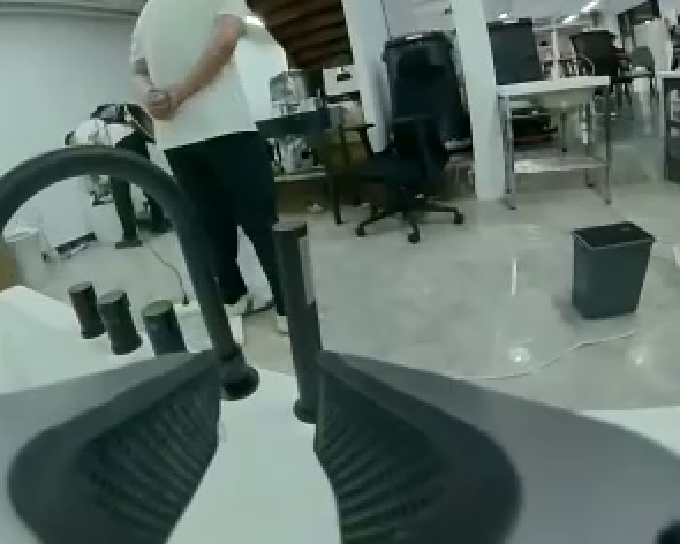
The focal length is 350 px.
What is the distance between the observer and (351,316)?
1.559 metres

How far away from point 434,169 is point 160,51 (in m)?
1.606

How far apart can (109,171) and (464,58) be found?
8.582 ft

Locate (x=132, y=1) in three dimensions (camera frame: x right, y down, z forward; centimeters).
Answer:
(-221.2, -291.9, 260.2)

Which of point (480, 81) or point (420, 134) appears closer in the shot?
point (420, 134)

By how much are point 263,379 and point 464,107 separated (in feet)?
9.567

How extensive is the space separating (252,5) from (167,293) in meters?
3.632

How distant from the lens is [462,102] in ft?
8.704

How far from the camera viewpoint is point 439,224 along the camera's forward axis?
2.313 meters

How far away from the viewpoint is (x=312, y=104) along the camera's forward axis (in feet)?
10.544

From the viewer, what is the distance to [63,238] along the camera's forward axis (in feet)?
9.301

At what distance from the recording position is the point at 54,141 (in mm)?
2540

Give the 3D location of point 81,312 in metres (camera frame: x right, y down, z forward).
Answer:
(-0.402, 0.085, 0.471)

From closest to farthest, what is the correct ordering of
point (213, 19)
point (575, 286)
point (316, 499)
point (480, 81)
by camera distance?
point (316, 499), point (213, 19), point (575, 286), point (480, 81)

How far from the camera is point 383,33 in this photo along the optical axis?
3.256 meters

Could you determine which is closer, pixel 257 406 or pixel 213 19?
pixel 257 406

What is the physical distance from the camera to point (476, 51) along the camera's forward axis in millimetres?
2104

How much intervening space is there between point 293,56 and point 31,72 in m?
3.414

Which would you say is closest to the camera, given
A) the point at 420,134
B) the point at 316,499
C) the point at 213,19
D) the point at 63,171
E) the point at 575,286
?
the point at 63,171

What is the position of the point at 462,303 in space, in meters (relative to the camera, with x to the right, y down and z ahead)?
(0.519, 0.141, 1.527)

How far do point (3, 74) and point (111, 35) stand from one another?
145.3 centimetres

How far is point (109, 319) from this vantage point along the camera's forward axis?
17.01 inches

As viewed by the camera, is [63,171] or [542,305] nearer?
[63,171]
